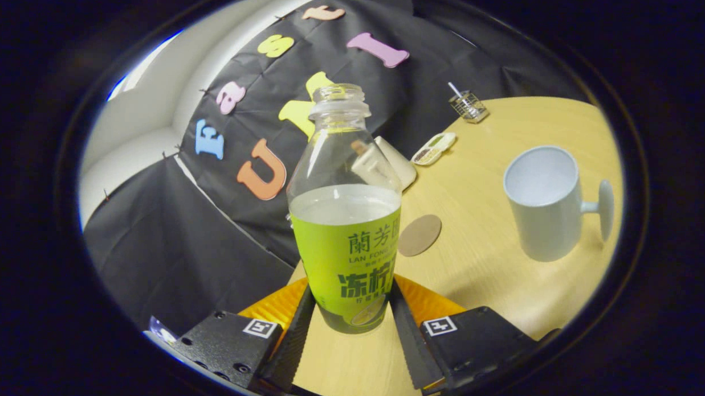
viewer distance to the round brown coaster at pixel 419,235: 322mm
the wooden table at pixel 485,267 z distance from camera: 158mm
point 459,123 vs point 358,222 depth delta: 514mm
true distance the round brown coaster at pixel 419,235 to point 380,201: 276mm
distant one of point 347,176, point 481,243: Point 481,243
